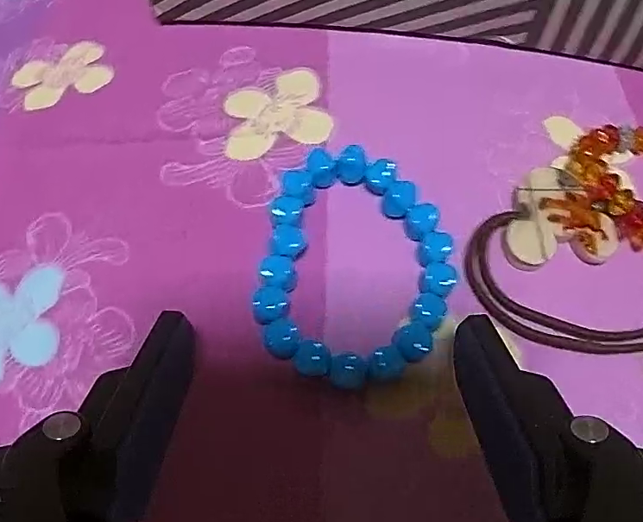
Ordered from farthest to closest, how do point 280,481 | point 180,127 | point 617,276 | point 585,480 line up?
1. point 180,127
2. point 617,276
3. point 280,481
4. point 585,480

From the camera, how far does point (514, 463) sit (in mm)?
80

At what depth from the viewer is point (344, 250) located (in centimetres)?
14.6

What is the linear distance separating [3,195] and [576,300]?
0.599ft

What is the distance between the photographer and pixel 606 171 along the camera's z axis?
144mm

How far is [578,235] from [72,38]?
0.667ft

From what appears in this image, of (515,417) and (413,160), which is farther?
(413,160)

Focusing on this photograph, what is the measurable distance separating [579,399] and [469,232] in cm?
5.7

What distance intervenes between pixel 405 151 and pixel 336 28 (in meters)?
0.063

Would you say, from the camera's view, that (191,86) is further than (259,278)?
Yes

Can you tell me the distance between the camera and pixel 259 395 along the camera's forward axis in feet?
0.422

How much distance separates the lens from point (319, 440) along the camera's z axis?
0.405 ft

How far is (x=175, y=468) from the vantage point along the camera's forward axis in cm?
12.0

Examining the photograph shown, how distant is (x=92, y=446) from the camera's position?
0.252 ft

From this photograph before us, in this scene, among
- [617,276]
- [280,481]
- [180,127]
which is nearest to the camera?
[280,481]

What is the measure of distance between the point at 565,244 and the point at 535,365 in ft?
0.128

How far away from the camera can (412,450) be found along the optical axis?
122 millimetres

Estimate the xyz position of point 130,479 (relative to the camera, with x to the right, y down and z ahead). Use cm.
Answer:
(-3.0, 3.6, 7.7)

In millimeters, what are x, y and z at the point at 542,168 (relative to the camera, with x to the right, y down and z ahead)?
(68, -27, 152)

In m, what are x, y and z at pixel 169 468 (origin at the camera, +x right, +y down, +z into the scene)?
(-0.037, 0.052, 0.120)

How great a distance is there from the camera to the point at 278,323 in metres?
0.131

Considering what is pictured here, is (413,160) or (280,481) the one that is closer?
(280,481)
